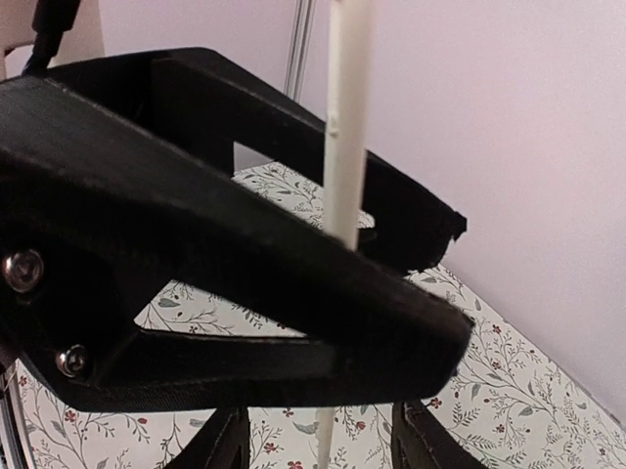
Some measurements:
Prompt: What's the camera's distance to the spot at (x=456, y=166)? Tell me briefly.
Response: The spot at (x=456, y=166) is at a depth of 53.1 cm.

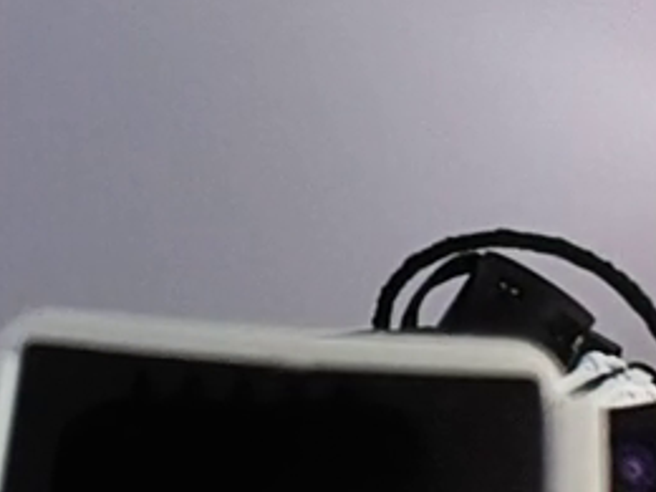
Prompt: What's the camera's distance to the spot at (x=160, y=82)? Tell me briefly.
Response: The spot at (x=160, y=82) is at a depth of 80.9 cm.

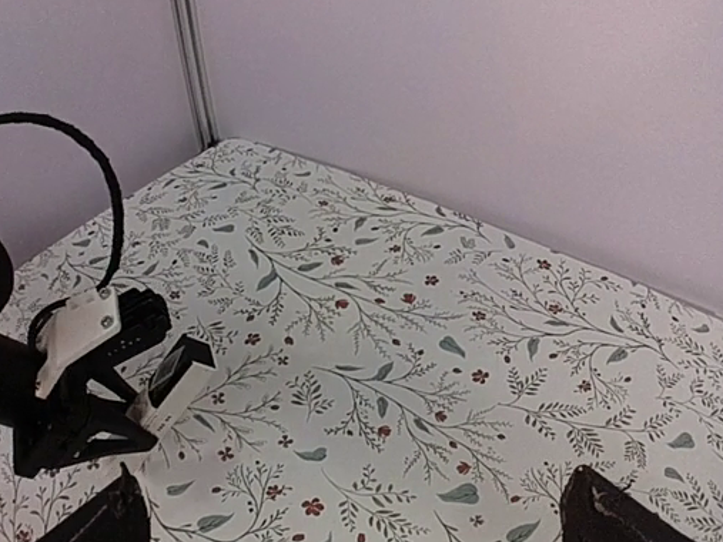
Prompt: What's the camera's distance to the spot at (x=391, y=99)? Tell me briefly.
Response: The spot at (x=391, y=99) is at a depth of 62.8 cm.

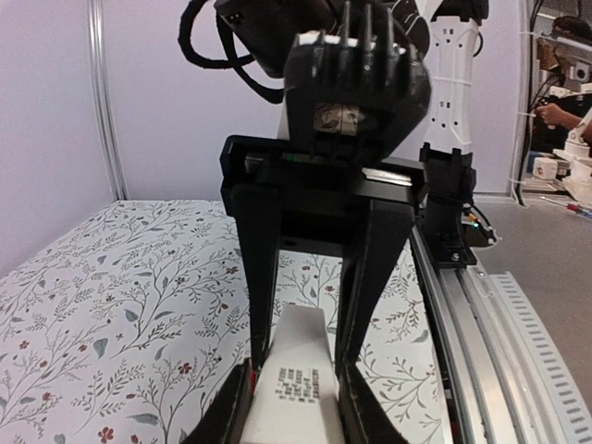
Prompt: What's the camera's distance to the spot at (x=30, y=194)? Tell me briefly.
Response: The spot at (x=30, y=194) is at a depth of 50.3 cm.

